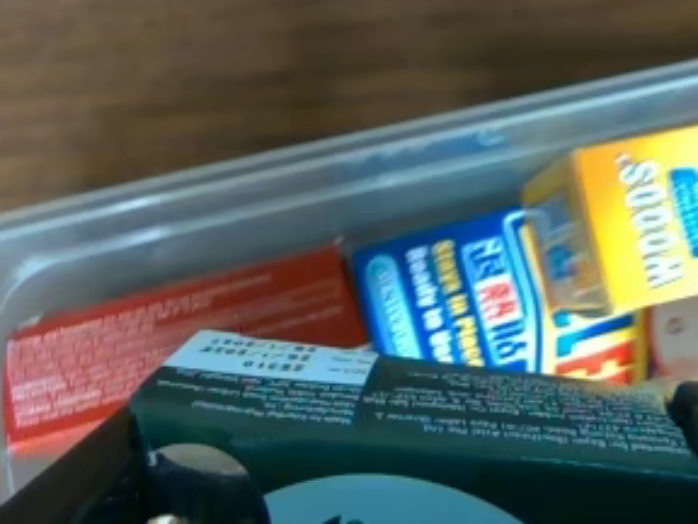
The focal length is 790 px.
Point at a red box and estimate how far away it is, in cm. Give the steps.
Pixel: (83, 357)
Edge pixels: (6, 401), (349, 286)
Size in pixels = √((349 - 6)² + (401 - 286)²) = 362 px
Real size ≈ 8.3 cm
Distance from the camera = focal length × real size / size in pixels = 790 × 8.3 / 362 = 18.1 cm
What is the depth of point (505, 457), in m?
0.073
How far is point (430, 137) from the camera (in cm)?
18.0
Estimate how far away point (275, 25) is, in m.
0.287
